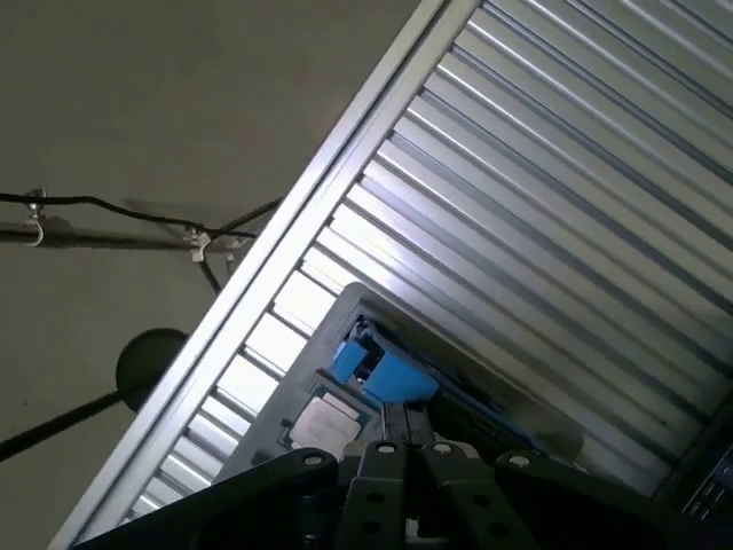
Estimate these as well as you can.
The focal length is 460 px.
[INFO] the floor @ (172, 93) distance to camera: 1.17 meters
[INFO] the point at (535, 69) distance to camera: 0.35 meters
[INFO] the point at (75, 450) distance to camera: 1.15 meters
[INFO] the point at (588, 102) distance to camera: 0.35 meters
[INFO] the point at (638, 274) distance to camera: 0.35 meters
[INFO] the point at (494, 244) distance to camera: 0.35 meters
